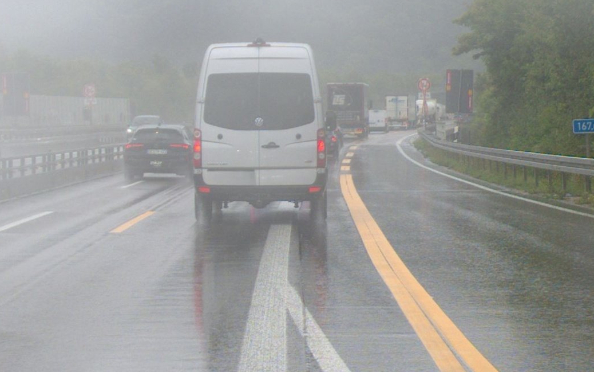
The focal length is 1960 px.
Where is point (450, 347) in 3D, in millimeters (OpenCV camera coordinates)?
(1020, 1061, 13064)

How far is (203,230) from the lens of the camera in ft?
91.2

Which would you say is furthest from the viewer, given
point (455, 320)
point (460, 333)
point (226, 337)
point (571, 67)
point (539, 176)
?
point (571, 67)

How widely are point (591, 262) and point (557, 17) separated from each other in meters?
38.4

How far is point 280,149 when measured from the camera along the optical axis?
91.3 ft

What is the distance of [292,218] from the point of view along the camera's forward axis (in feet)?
93.2

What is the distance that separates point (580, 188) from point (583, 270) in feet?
9.35

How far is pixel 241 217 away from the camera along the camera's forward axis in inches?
1120

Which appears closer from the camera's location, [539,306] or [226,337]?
[226,337]

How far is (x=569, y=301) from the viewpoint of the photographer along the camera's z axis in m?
37.1

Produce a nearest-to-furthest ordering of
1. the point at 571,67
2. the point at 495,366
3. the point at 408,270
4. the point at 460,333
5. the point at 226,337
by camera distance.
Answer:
the point at 495,366, the point at 460,333, the point at 408,270, the point at 226,337, the point at 571,67

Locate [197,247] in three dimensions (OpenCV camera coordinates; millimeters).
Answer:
(-1420, 864, 27849)

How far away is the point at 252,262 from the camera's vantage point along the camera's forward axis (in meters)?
28.0

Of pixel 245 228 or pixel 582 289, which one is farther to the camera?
pixel 582 289

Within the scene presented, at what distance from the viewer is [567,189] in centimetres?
4091

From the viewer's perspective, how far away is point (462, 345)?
13.1 meters

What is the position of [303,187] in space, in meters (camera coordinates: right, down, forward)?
(0.08, 0.01, 27.90)

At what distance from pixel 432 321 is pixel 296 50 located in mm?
13546

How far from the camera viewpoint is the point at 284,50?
91.5 ft

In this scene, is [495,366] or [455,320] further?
[455,320]

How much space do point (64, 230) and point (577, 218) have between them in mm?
12599

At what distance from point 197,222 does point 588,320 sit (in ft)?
37.9

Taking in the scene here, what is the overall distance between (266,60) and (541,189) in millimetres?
15474
